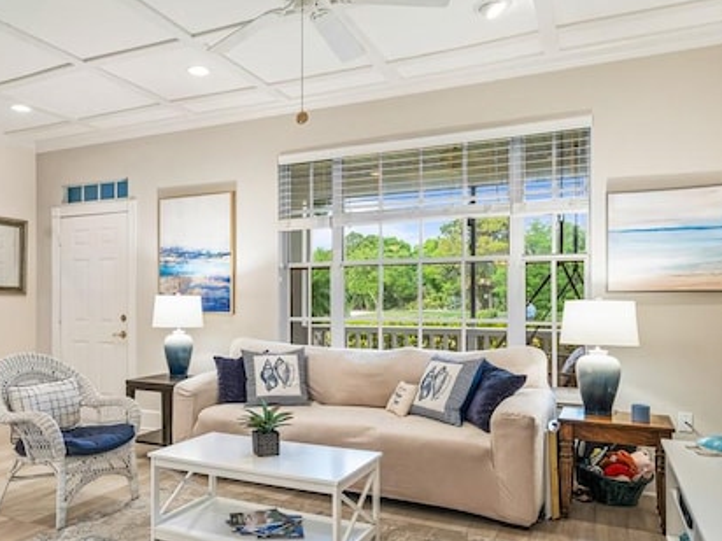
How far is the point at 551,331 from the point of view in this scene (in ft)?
13.3

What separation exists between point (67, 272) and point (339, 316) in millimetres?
2782

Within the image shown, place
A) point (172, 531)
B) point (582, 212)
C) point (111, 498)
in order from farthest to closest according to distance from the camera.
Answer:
point (582, 212) → point (111, 498) → point (172, 531)

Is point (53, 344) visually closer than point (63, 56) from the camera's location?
No

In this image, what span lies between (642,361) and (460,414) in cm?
114

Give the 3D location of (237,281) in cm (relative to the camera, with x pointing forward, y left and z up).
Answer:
(481, 101, -9)

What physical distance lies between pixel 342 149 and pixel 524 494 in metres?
2.70

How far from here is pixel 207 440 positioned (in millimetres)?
2983

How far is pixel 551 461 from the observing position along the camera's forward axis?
3.24 meters

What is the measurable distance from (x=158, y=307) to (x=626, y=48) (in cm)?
354

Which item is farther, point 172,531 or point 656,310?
point 656,310

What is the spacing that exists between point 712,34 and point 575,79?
27.4 inches

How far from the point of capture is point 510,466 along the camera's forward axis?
3028mm

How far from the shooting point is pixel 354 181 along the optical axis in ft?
15.1

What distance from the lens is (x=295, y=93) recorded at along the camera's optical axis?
14.5 feet

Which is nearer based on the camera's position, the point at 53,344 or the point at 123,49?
the point at 123,49

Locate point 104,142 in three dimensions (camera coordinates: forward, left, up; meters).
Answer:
(5.35, 2.37, 1.18)

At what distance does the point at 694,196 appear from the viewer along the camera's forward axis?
3632 millimetres

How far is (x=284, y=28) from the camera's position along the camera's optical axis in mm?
3365

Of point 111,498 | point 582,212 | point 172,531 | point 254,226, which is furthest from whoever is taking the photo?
point 254,226

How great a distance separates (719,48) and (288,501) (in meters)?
3.49

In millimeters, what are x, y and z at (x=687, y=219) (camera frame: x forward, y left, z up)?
(3638, -1803, 275)

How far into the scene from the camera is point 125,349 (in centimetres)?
517
